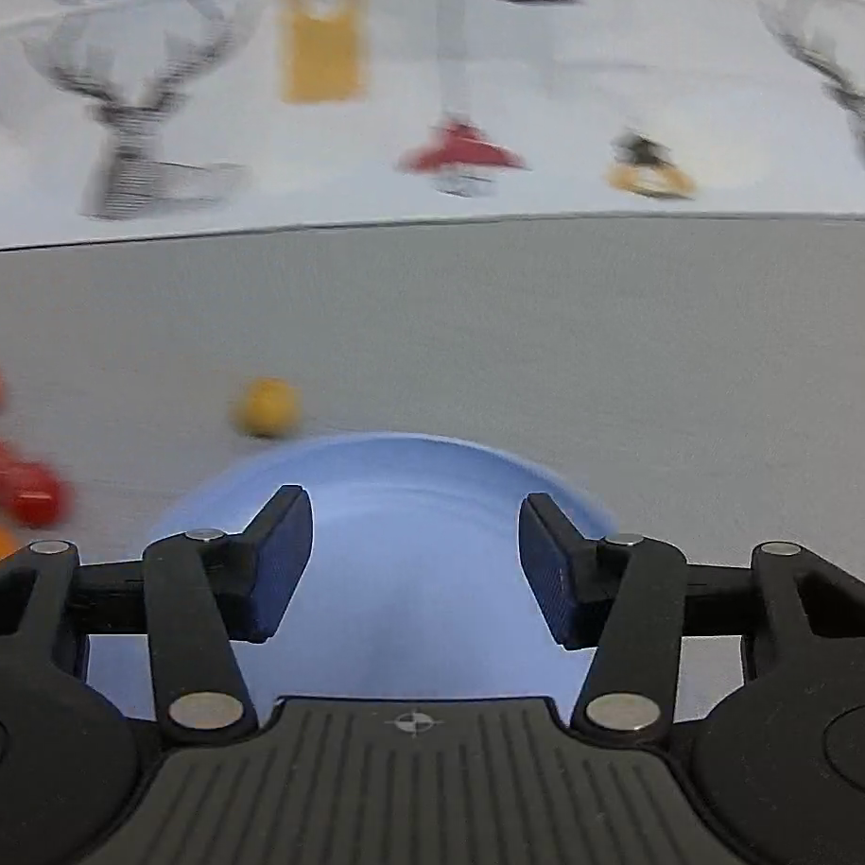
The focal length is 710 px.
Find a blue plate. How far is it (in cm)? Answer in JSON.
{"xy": [414, 600], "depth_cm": 25.6}
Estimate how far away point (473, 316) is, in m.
0.39
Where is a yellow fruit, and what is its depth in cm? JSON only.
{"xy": [272, 405], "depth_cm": 32.4}
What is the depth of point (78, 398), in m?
0.35
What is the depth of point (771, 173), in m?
0.49
